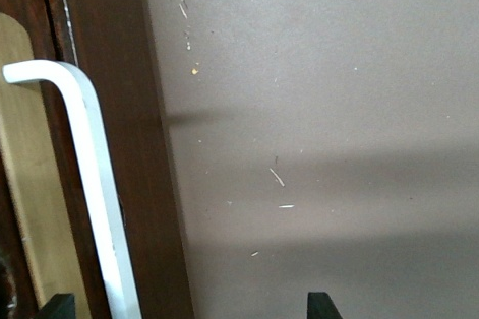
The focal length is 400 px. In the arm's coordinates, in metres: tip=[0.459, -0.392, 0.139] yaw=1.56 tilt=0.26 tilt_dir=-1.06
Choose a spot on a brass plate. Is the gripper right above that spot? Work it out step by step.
Brass plate: pixel (21, 170)
Going straight down, the gripper lands at: (246, 192)
Error right in the image ~ -0.066 m
Error up in the image ~ 0.057 m
Image right, in the arm's axes = (cos(yaw), sin(yaw)) = (cos(1.56), sin(1.56)) = (0.011, 1.000)
Image up, in the arm's axes = (-sin(yaw), cos(yaw)) = (-1.000, 0.011)
Move = error right * image right + error up * image up = -0.066 * (0.011, 1.000) + 0.057 * (-1.000, 0.011) = (-0.058, -0.065) m
Target = tip + move = (0.459, -0.392) + (-0.058, -0.065) = (0.401, -0.457) m
Length of the move = sqrt((-0.058)**2 + (-0.065)**2) = 0.087 m
Lined up (within 0.02 m)? 0.087 >= 0.02, so no
